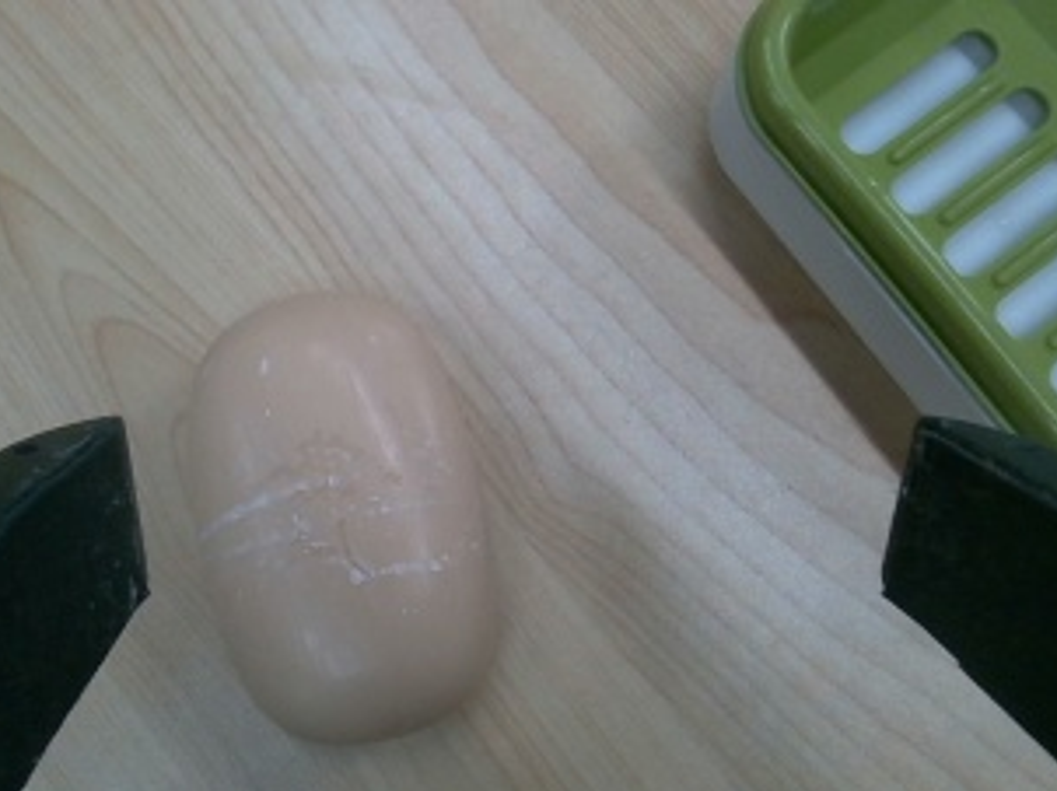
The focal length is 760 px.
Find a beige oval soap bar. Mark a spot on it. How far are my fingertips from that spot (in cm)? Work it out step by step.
Where the fingertips would meet: pixel (530, 477), depth ≈ 11.2 cm
Beige oval soap bar: pixel (330, 477), depth ≈ 14.4 cm
Ahead = object depth − fingertip depth = 14.4 − 11.2 = 3.2 cm
Right of the fingertips ≈ -3.5 cm
Down from the fingertips ≈ 0.2 cm
Total distance = √(ahead² + right² + down²) = √(3.2² + (-3.5)² + 0.2²) = 4.7 cm
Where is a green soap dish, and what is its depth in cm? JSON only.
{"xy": [964, 141], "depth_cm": 16.9}
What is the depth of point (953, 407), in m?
0.15
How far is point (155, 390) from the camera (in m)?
0.17
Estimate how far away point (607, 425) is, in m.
0.17
